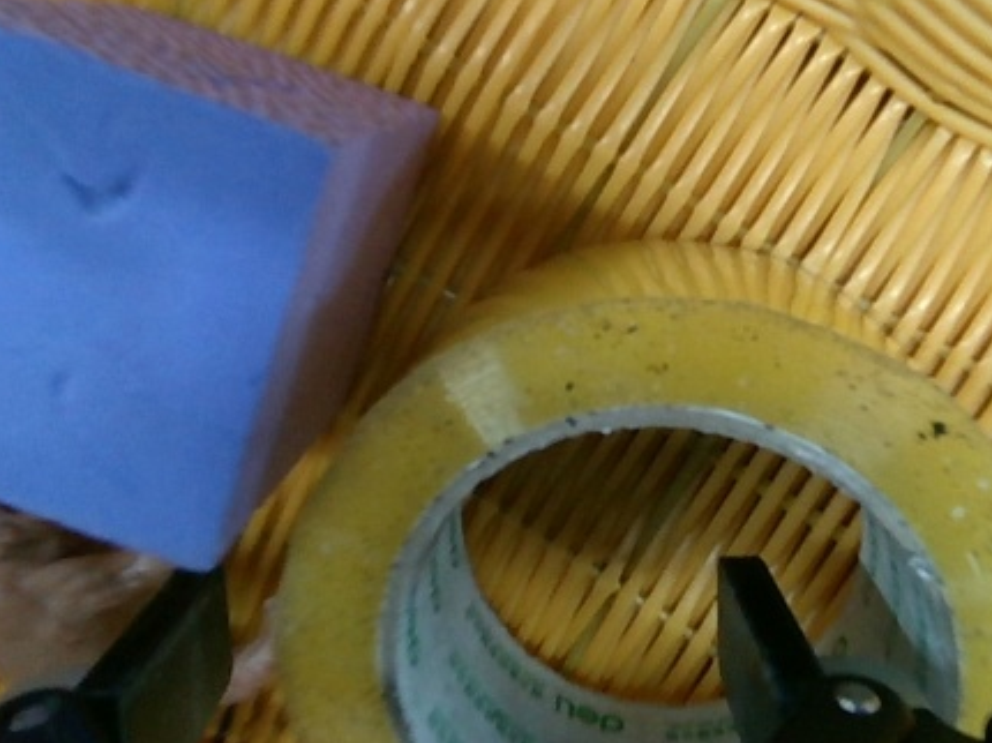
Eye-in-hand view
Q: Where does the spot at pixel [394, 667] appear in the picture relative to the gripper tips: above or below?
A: below
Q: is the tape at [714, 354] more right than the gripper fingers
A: yes
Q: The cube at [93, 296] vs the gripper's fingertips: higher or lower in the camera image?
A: higher
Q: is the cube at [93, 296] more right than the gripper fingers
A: no
